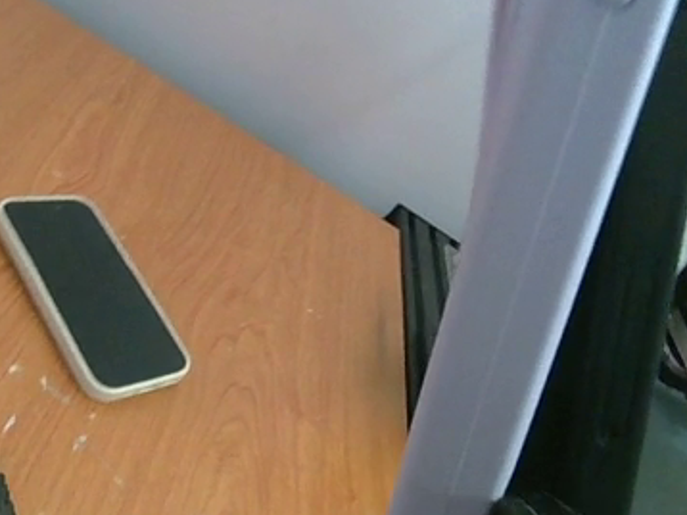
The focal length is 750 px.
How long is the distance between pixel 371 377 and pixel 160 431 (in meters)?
0.21

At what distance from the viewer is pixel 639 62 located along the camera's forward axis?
0.07 m

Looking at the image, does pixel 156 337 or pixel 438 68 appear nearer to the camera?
pixel 156 337

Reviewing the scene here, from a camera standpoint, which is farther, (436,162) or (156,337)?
(436,162)

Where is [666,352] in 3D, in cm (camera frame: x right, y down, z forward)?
(37.3, 11.0, 93.6)

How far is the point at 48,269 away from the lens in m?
0.43

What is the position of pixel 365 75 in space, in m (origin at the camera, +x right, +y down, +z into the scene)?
(0.021, -0.187, 0.785)

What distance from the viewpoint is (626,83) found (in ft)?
0.24

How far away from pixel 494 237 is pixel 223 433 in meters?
0.40

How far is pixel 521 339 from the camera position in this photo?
0.261 ft

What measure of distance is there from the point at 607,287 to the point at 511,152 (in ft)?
0.06

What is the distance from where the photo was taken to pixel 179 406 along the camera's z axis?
441 mm

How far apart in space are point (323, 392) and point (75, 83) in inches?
13.39

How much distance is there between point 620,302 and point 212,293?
47.3 cm

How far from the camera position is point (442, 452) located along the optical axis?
8.8cm

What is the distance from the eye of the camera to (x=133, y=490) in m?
0.38

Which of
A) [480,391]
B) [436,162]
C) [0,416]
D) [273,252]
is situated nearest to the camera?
[480,391]

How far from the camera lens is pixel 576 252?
77 mm

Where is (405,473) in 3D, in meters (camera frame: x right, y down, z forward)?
(0.007, 0.025, 0.090)

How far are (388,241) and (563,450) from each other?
27.37 inches

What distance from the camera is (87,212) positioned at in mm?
492

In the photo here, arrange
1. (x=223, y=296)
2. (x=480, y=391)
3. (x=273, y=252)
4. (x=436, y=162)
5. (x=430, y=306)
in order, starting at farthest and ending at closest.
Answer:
1. (x=436, y=162)
2. (x=430, y=306)
3. (x=273, y=252)
4. (x=223, y=296)
5. (x=480, y=391)

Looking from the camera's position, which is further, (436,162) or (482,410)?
(436,162)
